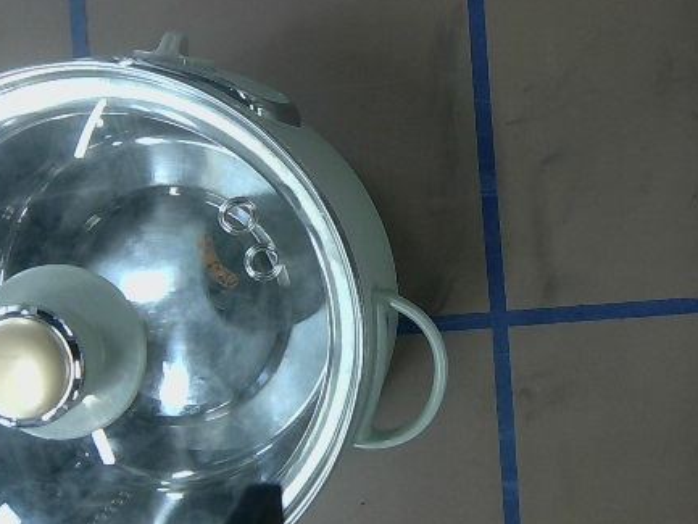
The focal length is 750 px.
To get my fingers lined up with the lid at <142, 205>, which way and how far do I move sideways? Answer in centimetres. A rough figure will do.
16 centimetres to the left to line up with the lid at <142, 205>.
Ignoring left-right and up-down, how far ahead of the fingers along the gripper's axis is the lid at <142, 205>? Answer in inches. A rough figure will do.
The lid at <142, 205> is 8 inches ahead.
